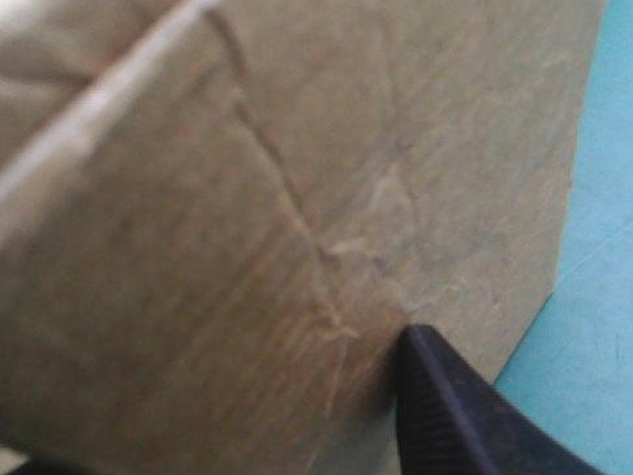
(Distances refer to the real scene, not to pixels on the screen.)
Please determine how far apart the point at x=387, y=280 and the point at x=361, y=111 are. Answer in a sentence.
Between the point at x=387, y=280 and the point at x=361, y=111, the distance is 1.4 in.

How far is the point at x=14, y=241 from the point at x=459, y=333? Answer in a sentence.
The 3D distance between the point at x=14, y=241 and the point at x=459, y=333 comes to 4.4 in.

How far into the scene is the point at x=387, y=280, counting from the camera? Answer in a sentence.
The point at x=387, y=280 lies at roughly 3.9 in from the camera.

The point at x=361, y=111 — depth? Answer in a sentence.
The range from the camera to the point at x=361, y=111 is 2.8 in.

